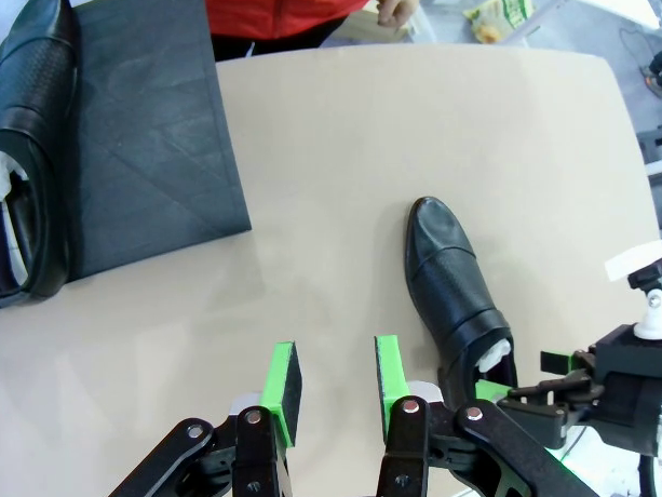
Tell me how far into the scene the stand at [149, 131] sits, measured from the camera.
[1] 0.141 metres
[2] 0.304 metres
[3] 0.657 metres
[2] 0.304 metres

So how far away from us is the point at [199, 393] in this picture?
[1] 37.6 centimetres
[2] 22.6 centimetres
[1] 37.6 centimetres

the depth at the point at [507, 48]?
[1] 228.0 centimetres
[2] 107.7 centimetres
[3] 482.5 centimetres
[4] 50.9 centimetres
[4] 50.9 centimetres

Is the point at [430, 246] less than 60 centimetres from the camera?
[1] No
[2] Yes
[2] Yes

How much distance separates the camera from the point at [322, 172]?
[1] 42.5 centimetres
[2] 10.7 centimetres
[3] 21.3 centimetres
[1] 42.5 centimetres

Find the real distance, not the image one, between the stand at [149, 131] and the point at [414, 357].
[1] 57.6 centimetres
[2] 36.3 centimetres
[2] 36.3 centimetres

